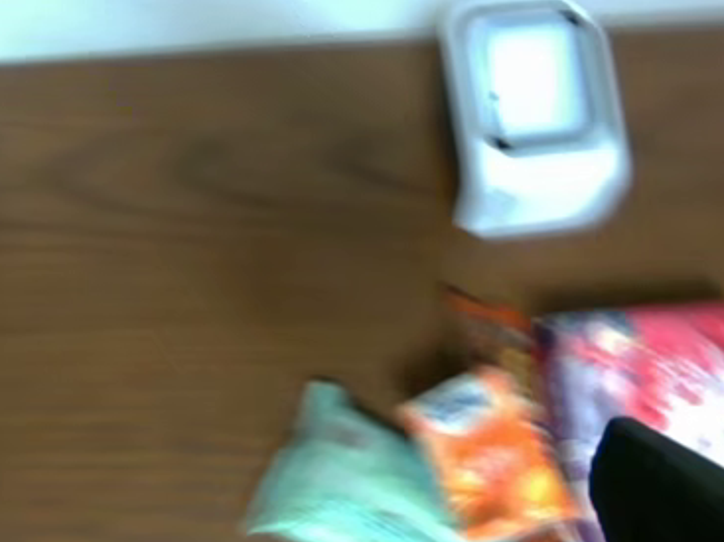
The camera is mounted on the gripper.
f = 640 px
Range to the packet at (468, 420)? ~30.9 centimeters
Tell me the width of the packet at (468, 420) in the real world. ~5.2 centimeters
